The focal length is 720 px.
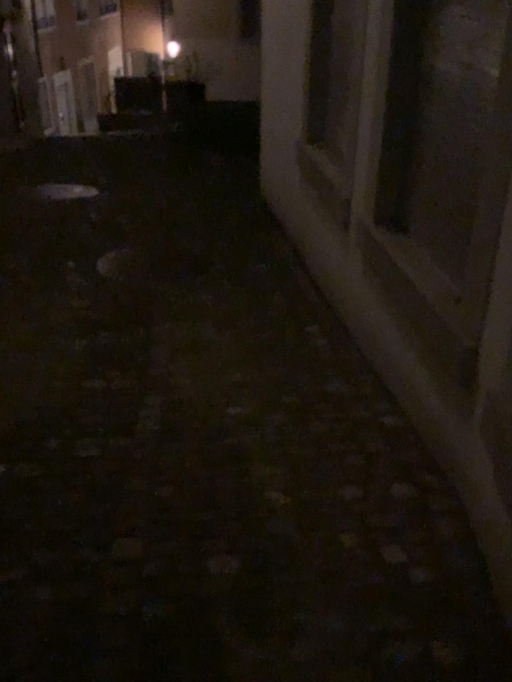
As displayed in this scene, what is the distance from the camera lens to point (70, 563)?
6.31 ft

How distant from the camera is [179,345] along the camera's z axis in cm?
327

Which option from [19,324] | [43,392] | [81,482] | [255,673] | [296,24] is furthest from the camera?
[296,24]

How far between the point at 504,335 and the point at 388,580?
694 mm

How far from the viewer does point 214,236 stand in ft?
16.3

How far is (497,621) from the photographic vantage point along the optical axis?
5.65 ft

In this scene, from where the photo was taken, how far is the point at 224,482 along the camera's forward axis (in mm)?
2286

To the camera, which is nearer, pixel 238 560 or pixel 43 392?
pixel 238 560

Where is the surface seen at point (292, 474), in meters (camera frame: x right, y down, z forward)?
(0.12, 0.43, 2.32)

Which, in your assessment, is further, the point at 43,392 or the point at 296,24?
the point at 296,24

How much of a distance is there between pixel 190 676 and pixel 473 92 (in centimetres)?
179

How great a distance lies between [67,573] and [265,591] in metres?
0.53

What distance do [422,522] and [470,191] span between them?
100 cm

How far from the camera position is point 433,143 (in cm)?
253

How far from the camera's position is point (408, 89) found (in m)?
2.72

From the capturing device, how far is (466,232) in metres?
2.23

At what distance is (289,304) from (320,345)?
1.73ft

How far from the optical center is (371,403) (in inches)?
109

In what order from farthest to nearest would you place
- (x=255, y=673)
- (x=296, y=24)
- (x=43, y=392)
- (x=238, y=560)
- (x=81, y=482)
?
(x=296, y=24) > (x=43, y=392) > (x=81, y=482) > (x=238, y=560) > (x=255, y=673)

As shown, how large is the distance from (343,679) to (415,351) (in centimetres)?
127

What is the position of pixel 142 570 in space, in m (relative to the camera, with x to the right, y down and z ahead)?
(-0.30, 0.61, 1.90)

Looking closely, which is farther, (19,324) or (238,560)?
(19,324)

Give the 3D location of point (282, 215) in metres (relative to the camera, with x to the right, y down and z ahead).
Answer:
(0.18, -0.84, 4.83)
